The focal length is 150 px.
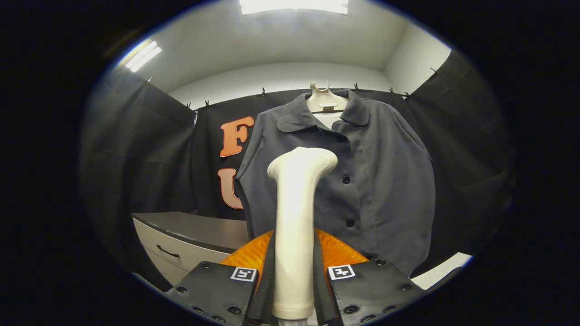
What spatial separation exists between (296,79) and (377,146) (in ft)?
6.47

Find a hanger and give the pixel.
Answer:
(325,102)

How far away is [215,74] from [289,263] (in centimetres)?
298.2

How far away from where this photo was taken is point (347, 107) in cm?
32.6

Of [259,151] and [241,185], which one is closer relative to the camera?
[241,185]

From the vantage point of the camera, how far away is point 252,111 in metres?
1.11

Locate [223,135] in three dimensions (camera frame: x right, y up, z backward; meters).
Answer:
(-0.565, 0.307, -1.072)

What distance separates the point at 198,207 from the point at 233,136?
702mm

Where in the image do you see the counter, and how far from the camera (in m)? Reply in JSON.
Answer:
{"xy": [195, 231], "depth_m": 0.350}

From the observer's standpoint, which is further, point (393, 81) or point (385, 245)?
point (393, 81)

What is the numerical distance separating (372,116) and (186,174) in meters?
1.25

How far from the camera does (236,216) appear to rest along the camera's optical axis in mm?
979

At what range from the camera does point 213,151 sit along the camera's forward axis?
105.6cm

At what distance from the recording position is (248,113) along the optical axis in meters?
1.10

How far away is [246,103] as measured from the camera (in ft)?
3.73

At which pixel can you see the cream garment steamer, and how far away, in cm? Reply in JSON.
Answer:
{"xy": [297, 226], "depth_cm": 11.0}

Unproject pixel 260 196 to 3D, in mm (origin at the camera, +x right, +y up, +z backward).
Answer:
(-67, -65, -291)

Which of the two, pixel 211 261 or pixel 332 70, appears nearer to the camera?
pixel 211 261

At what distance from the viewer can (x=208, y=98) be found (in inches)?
66.12

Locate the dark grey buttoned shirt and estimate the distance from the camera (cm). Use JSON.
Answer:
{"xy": [362, 181], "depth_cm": 27.6}

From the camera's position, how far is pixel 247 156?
328 millimetres
